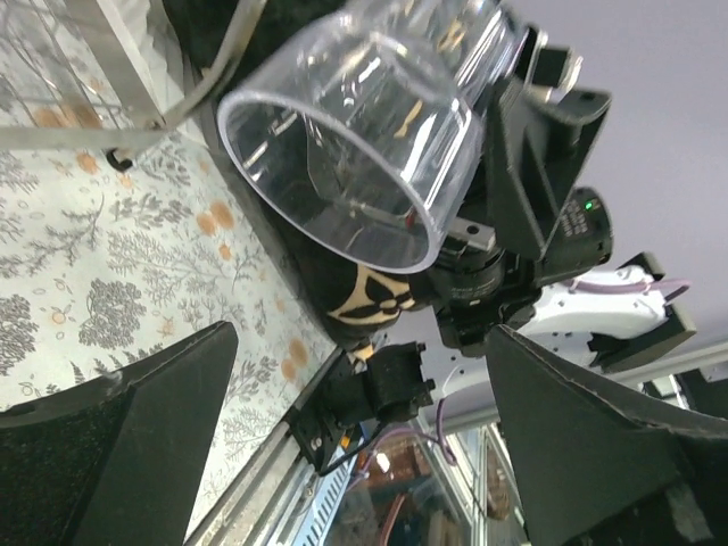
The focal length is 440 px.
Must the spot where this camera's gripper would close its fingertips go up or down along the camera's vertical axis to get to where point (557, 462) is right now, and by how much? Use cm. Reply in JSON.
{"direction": "down", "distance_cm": 2.0}

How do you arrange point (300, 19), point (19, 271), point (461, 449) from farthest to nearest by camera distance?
point (461, 449) → point (300, 19) → point (19, 271)

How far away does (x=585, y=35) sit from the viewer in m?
0.67

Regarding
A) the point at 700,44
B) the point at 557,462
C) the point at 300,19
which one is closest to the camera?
the point at 557,462

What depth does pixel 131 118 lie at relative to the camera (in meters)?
0.40

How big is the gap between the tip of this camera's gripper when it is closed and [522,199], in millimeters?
79

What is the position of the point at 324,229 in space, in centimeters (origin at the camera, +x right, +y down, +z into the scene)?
(-1.7, -2.0, 17.5)

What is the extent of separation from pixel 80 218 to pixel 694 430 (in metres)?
0.43

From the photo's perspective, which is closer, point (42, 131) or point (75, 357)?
point (75, 357)

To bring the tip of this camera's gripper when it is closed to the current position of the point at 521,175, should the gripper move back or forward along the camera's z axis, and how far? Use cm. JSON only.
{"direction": "forward", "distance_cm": 2.1}

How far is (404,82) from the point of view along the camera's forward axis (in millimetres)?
120

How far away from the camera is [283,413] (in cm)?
51.1

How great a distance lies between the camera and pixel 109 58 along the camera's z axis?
0.39m

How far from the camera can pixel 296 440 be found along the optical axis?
510mm

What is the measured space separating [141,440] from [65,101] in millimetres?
437

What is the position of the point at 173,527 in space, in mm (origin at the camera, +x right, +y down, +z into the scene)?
(-46, 59, 103)

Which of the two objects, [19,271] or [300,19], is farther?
[300,19]

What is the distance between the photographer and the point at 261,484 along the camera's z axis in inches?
17.14

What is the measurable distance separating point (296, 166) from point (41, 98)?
35.1cm

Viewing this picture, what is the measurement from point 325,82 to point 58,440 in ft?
0.32

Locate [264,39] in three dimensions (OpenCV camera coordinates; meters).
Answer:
(-0.120, -0.282, 0.516)

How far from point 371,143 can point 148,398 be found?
0.08 m

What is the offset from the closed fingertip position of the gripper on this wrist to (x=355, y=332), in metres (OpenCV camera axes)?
(-0.013, 0.063, 0.522)

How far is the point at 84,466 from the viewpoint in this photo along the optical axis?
0.07m

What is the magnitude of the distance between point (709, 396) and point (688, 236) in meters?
0.38

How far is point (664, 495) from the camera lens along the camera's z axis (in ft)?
0.20
